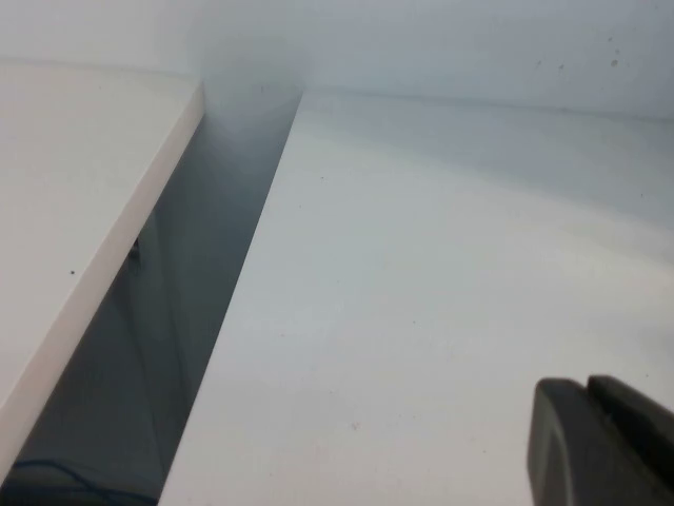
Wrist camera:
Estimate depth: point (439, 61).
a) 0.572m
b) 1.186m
a
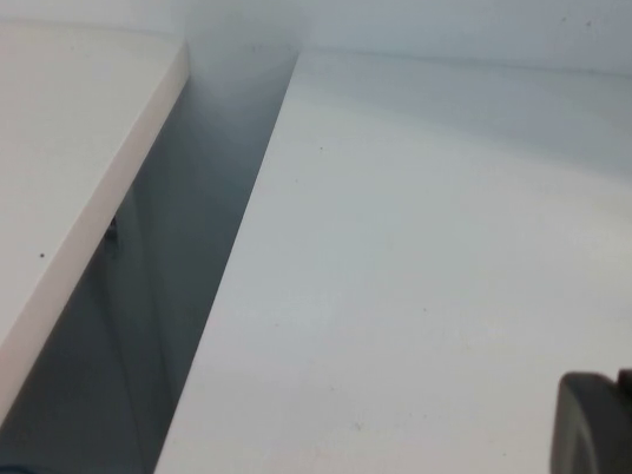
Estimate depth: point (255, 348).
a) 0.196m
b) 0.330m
b
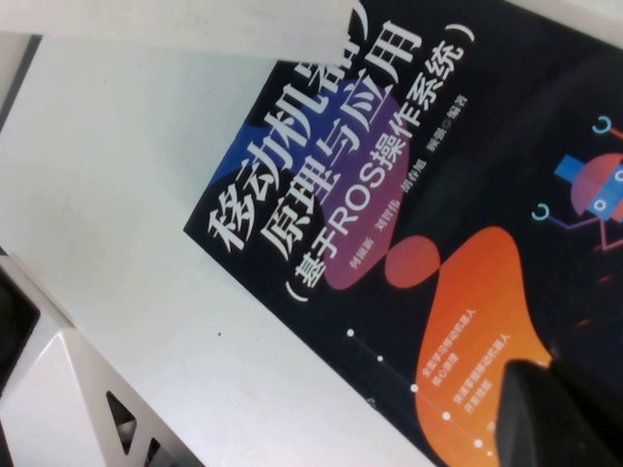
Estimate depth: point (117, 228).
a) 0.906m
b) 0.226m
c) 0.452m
c
